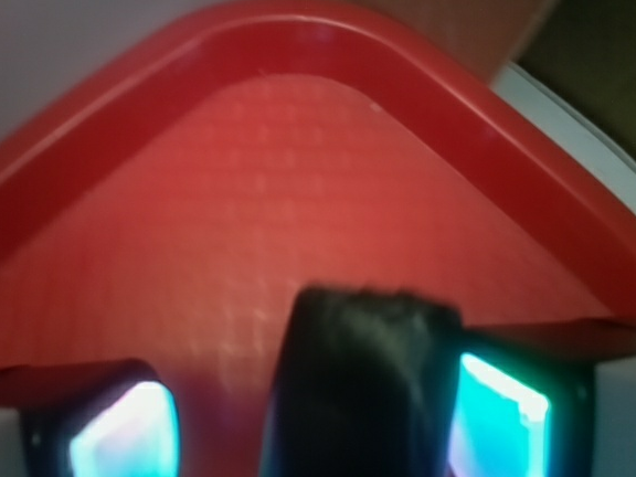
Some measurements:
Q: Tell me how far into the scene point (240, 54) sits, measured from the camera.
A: 11.3 cm
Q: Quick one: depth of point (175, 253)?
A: 9.8 cm
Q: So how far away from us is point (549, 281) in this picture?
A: 10.5 cm
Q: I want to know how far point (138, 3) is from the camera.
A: 9.6 cm
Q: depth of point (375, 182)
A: 11.1 cm
